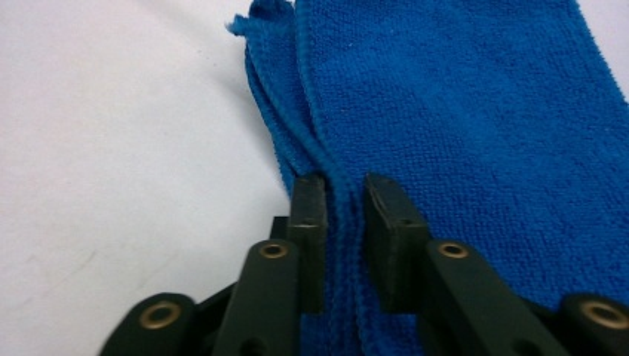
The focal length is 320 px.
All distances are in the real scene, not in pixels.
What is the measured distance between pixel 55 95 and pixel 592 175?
19.9cm

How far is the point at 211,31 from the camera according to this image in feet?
0.472

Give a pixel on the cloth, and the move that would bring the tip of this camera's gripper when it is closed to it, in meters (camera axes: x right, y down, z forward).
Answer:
[460,111], offset (0.045, -0.031, 0.006)

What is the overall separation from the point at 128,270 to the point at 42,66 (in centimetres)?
9.2

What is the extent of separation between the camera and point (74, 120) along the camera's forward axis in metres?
0.118

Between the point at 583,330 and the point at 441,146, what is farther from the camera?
the point at 441,146

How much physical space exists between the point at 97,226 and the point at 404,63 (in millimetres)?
122

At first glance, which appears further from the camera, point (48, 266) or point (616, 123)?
point (616, 123)

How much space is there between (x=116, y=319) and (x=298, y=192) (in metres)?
0.067

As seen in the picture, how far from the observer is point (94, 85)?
12.5cm

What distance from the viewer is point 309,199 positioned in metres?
0.081

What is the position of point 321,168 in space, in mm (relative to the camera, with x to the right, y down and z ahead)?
(2, -3, 96)

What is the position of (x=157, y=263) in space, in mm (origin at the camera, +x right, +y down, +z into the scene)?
(-49, 27, 102)

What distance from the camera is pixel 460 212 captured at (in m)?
0.097

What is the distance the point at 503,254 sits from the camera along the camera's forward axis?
0.312 ft

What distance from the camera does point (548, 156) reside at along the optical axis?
11.7cm

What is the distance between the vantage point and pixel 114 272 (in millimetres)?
99

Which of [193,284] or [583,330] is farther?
[193,284]
